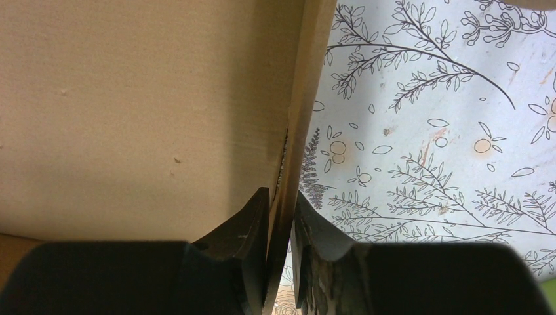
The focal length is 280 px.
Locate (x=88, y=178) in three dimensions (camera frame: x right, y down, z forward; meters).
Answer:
(-0.119, 0.011, 0.174)

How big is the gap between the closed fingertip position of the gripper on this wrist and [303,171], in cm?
2.4

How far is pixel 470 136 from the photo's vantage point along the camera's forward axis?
6.01 inches

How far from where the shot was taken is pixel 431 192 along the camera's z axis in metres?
0.164

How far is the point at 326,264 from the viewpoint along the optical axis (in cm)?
4.2

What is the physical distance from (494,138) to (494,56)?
42 mm

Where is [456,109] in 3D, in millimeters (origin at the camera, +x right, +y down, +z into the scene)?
(93, -27, 149)

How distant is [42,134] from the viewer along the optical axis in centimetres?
16.6

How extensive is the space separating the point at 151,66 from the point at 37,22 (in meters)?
0.062

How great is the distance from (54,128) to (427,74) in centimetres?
21.0

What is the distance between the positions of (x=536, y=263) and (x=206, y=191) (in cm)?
20.9

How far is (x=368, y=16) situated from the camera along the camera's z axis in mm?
137

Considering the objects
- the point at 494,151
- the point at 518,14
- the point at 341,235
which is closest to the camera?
the point at 341,235

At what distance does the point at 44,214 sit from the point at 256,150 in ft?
0.492

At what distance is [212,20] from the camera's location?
140 mm

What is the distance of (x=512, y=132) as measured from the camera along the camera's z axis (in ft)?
0.494

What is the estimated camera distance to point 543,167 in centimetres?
15.6

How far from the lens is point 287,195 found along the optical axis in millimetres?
110

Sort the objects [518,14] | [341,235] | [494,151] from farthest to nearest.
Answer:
[494,151] > [518,14] > [341,235]

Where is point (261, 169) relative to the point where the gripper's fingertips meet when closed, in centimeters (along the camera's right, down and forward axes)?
(-1.0, -1.3, 1.6)

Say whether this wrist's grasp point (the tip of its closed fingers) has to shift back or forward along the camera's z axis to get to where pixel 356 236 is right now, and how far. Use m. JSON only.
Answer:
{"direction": "forward", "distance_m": 0.028}

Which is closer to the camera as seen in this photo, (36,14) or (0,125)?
(36,14)

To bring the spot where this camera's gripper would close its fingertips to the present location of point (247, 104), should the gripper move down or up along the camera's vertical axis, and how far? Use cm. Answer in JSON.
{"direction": "up", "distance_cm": 4.9}

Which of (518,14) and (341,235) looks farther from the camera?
(518,14)

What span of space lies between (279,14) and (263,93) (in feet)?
0.128

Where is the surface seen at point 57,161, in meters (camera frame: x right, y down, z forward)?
(-0.137, 0.001, 0.171)
